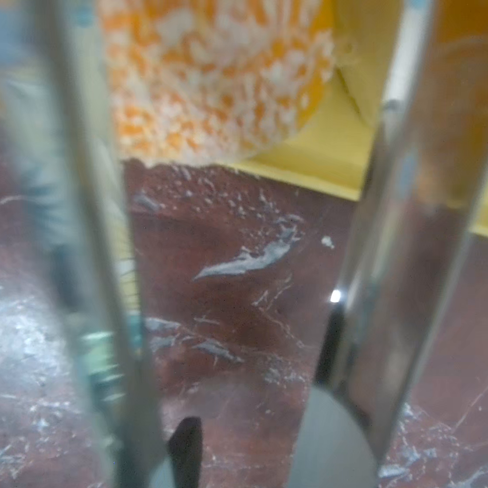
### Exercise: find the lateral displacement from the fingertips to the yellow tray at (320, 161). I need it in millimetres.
20 millimetres right

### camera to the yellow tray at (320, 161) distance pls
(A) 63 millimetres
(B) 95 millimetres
B

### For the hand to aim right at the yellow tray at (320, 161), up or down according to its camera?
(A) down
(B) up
B

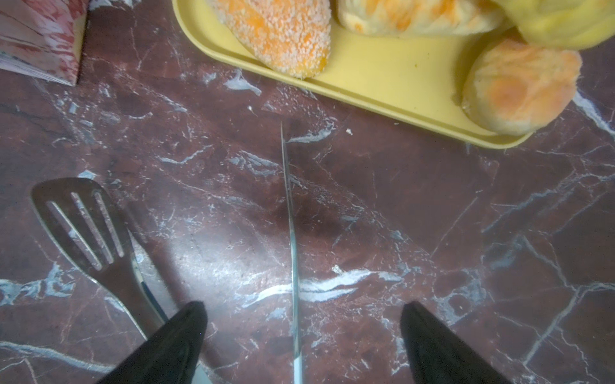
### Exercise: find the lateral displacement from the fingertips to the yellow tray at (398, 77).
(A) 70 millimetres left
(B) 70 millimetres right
B

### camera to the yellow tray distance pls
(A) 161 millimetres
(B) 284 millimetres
A

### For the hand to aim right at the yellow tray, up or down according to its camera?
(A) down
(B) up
B

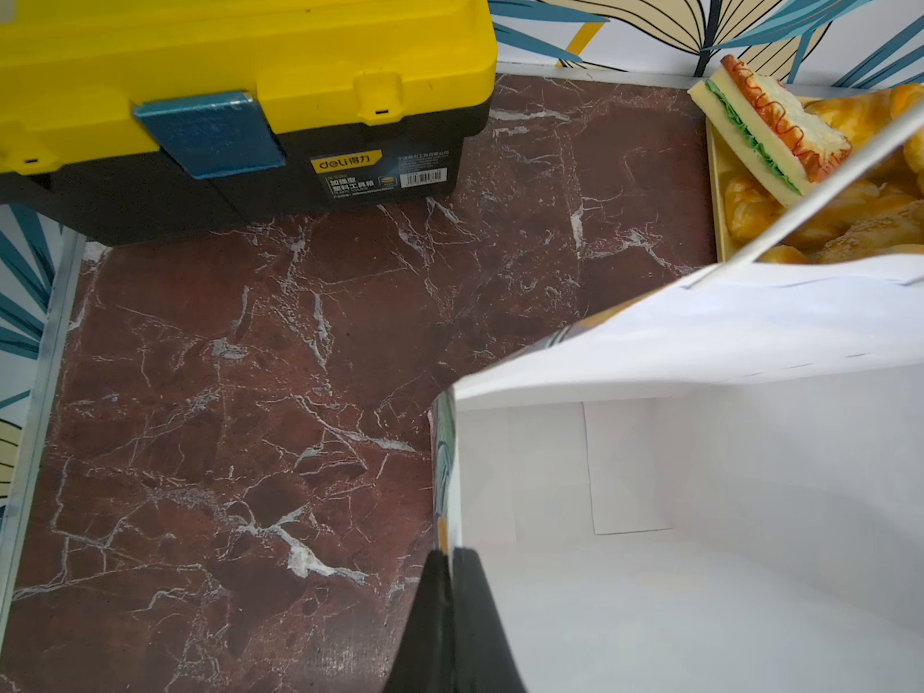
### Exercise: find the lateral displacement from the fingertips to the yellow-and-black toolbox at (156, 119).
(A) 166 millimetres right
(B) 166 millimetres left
B

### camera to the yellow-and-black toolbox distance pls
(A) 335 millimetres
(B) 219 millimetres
B

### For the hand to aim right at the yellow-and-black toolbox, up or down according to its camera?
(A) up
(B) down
A

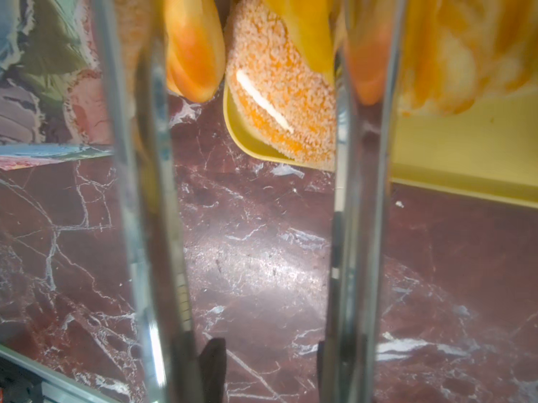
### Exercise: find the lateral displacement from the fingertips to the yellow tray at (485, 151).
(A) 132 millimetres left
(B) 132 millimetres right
B

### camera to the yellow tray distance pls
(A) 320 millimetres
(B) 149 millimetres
B

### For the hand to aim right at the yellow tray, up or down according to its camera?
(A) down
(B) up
B

